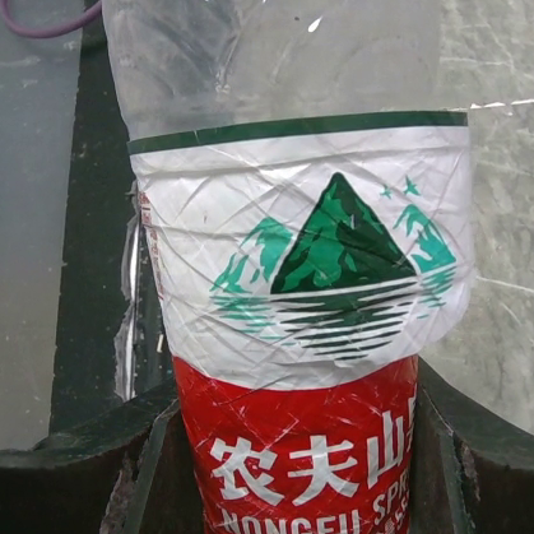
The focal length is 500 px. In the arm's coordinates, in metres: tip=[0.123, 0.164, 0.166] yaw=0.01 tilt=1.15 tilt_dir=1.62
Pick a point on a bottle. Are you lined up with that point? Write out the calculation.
Bottle: at (302, 173)
Going straight down, the gripper lands at: (312, 355)
Gap right in the image ≈ 0.011 m
Gap up in the image ≈ 0.011 m
Image right, in the arm's axes = (cos(yaw), sin(yaw)) = (cos(0.01), sin(0.01)) = (1.000, 0.010)
Image up, in the arm's axes = (-sin(yaw), cos(yaw)) = (-0.010, 1.000)
Move = gap right × image right + gap up × image up = 0.011 × (1.000, 0.010) + 0.011 × (-0.010, 1.000) = (0.011, 0.011) m
New position = tip + move = (0.123, 0.164) + (0.011, 0.011) = (0.134, 0.175) m
Distance to move = √(0.011² + 0.011²) = 0.016 m
Lined up (within 0.02 m)? 0.016 < 0.02, so yes
